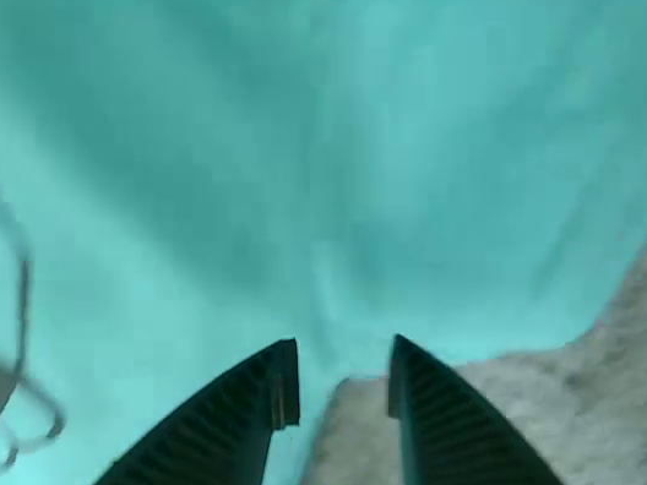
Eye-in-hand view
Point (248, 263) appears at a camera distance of 15.9 centimetres.
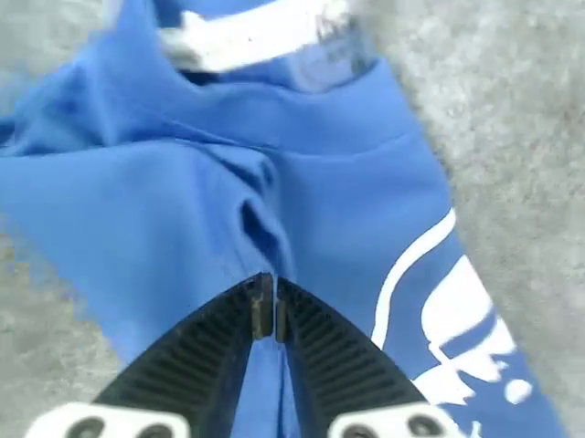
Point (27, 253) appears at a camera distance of 14.1 centimetres.
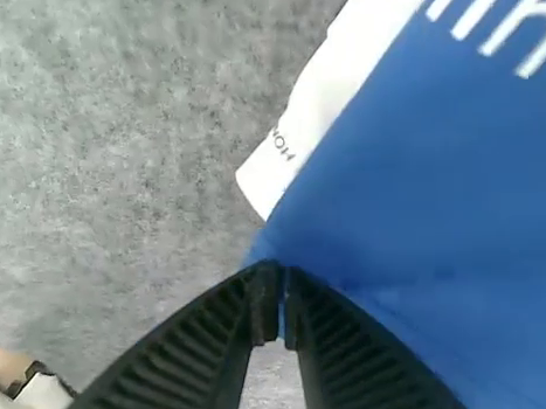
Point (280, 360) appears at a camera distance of 23.2 centimetres.
